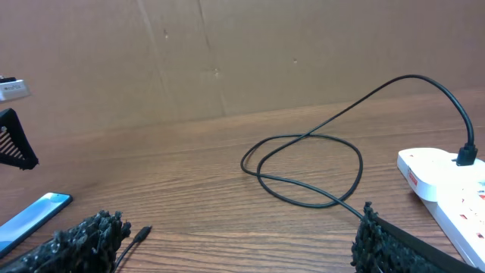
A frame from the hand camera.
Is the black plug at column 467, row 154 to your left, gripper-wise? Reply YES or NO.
NO
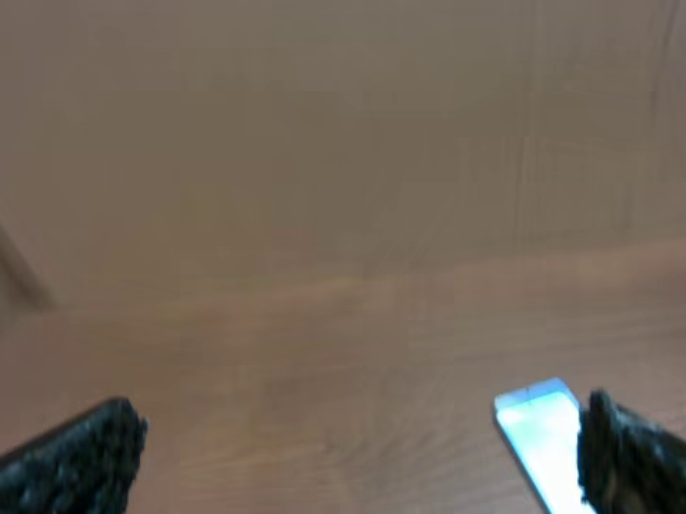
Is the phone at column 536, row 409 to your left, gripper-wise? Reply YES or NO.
NO
